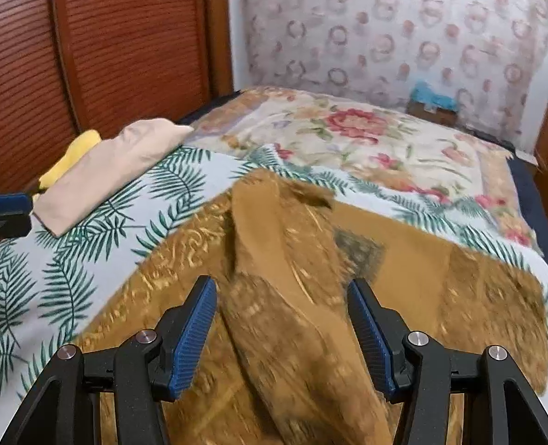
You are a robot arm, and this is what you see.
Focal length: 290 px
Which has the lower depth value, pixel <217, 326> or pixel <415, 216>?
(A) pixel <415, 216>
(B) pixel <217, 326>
(B) pixel <217, 326>
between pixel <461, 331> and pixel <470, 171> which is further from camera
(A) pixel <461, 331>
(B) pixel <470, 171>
(B) pixel <470, 171>
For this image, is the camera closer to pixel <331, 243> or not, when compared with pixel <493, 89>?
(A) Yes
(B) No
(A) Yes
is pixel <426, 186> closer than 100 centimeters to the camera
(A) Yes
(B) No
(A) Yes
